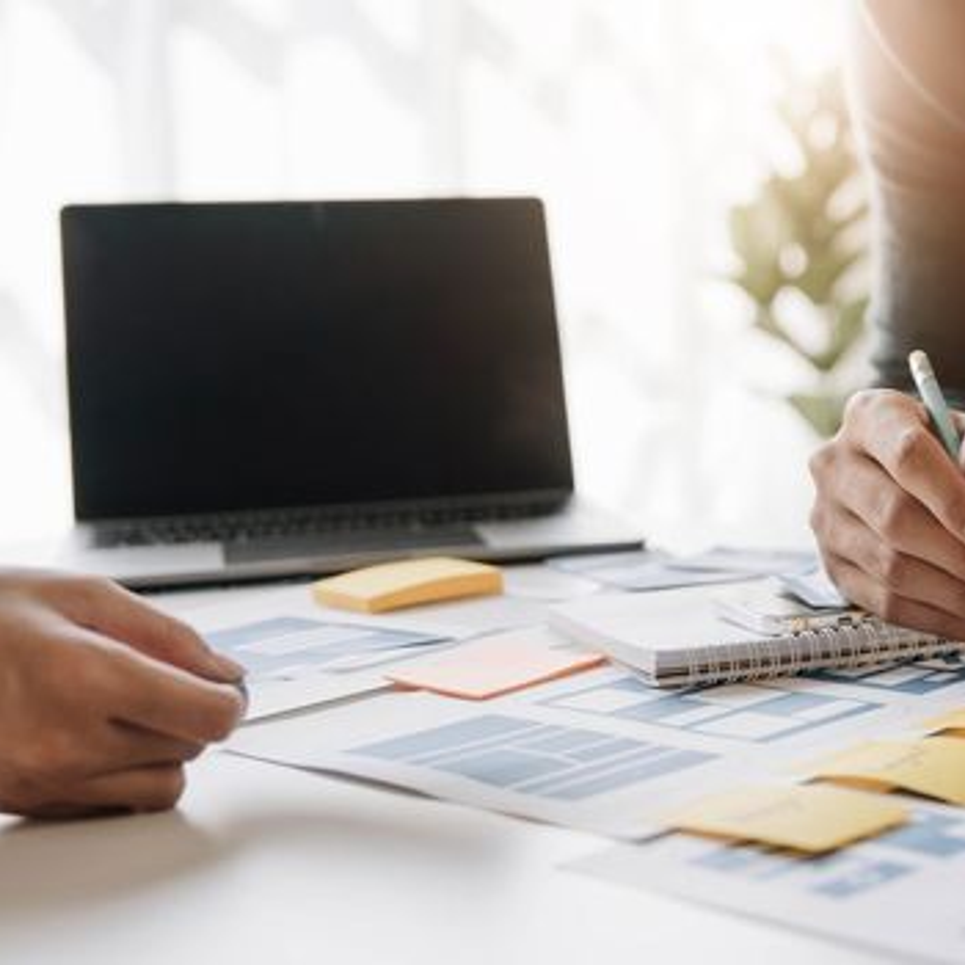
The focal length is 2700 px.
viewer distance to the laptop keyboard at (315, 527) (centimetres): 155
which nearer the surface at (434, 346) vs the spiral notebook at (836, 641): spiral notebook at (836, 641)
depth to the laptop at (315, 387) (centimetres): 160
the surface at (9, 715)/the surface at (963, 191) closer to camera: surface at (9, 715)
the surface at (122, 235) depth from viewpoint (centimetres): 158
